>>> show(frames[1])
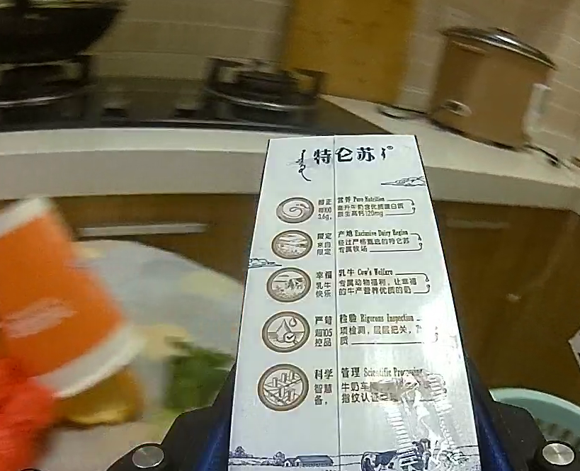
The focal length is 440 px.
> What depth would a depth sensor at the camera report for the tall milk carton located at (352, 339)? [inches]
The tall milk carton located at (352, 339) sits 4.0 inches from the camera.
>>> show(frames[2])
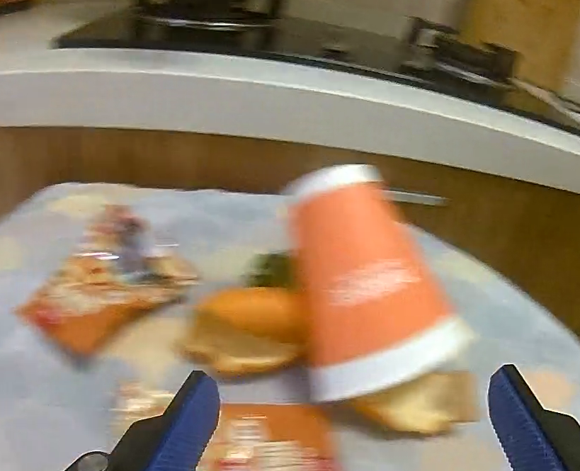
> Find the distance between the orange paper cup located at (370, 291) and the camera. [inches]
Looking through the camera, the orange paper cup located at (370, 291) is about 8.6 inches away.
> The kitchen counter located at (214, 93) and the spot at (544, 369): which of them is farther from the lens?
Measured from the camera, the farther of the kitchen counter located at (214, 93) and the spot at (544, 369) is the kitchen counter located at (214, 93).
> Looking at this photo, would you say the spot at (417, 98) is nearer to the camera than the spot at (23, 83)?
no
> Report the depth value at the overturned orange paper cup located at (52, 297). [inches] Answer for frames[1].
Measured from the camera, the overturned orange paper cup located at (52, 297) is 9.1 inches away.
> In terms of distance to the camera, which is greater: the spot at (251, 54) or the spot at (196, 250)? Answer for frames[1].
Ranking the spot at (251, 54) and the spot at (196, 250) by depth, the farther comes out as the spot at (251, 54).
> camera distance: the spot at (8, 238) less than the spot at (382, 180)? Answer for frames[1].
no
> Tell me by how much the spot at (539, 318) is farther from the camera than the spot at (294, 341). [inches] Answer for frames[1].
The spot at (539, 318) is more remote from the camera than the spot at (294, 341) by 27.2 inches.
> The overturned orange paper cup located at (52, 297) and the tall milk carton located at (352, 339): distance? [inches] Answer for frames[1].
The 3D distance between the overturned orange paper cup located at (52, 297) and the tall milk carton located at (352, 339) comes to 8.1 inches.
